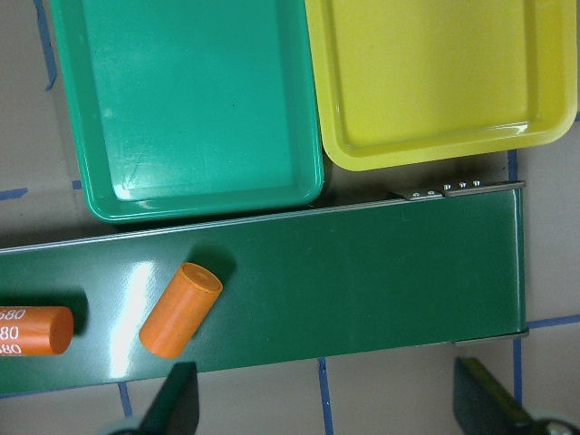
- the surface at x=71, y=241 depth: 41.0 cm
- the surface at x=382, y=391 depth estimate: 51.9 cm
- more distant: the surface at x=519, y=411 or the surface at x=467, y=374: the surface at x=467, y=374
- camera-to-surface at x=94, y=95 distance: 44.3 cm
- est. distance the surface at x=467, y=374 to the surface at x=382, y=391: 42.2 cm
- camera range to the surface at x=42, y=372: 43.5 cm
